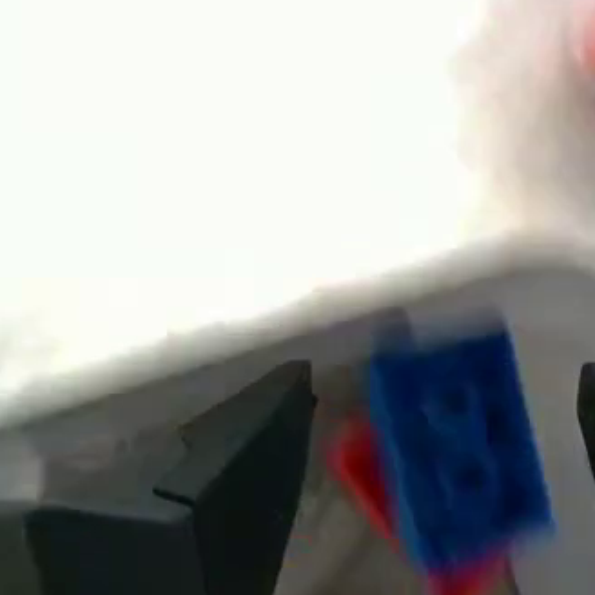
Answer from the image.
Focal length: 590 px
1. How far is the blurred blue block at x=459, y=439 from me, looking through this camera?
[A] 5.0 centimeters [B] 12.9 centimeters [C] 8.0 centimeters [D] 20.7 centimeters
B
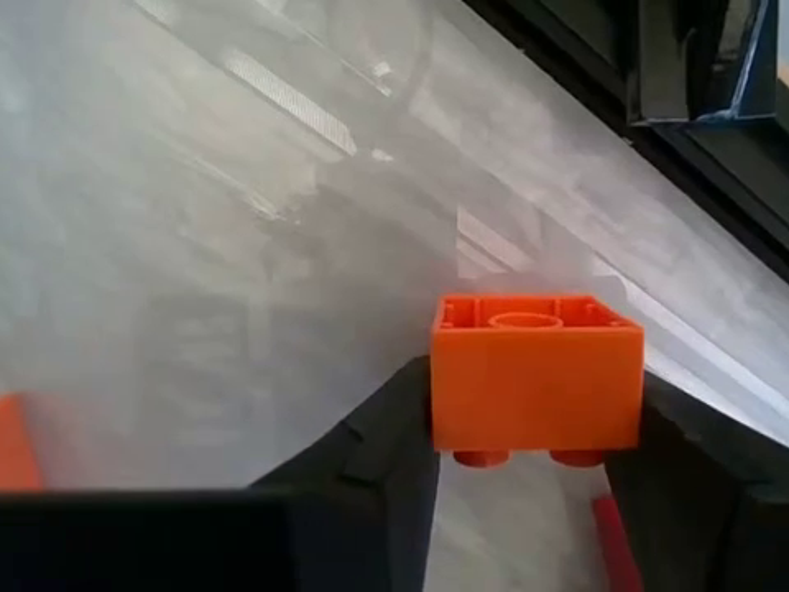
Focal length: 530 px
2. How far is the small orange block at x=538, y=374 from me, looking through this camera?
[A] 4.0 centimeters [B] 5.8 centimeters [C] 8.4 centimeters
C
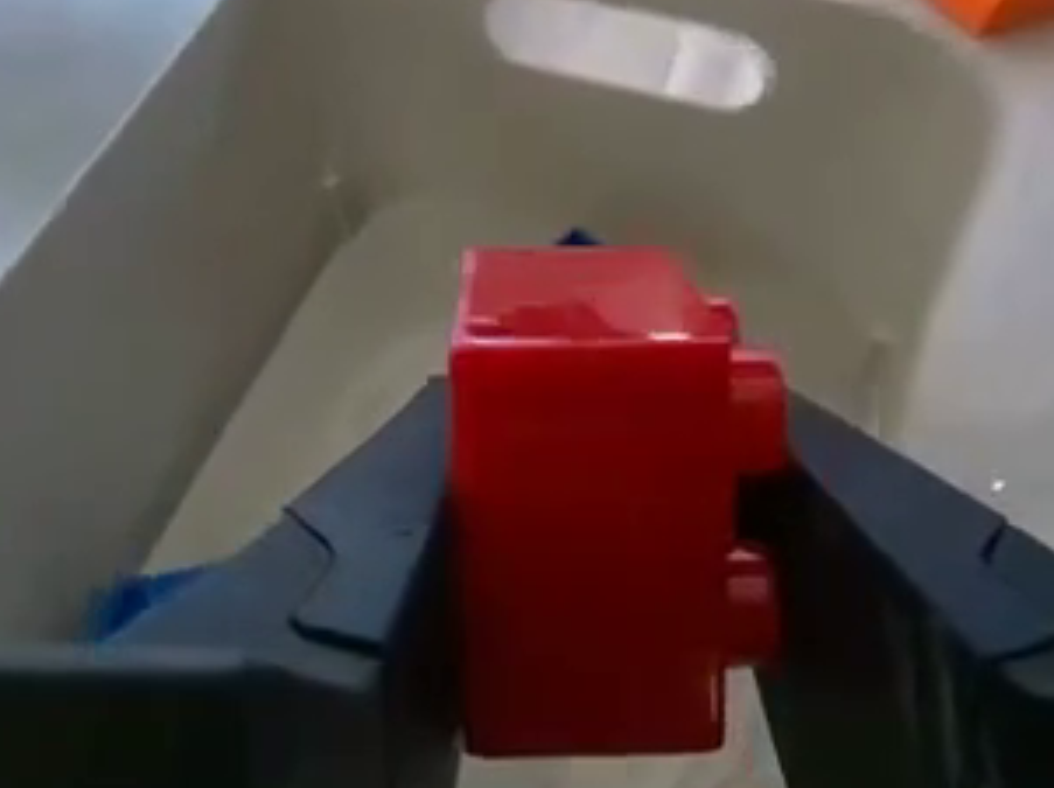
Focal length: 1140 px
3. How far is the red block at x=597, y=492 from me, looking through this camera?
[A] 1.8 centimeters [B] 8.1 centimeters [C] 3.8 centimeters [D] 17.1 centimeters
B
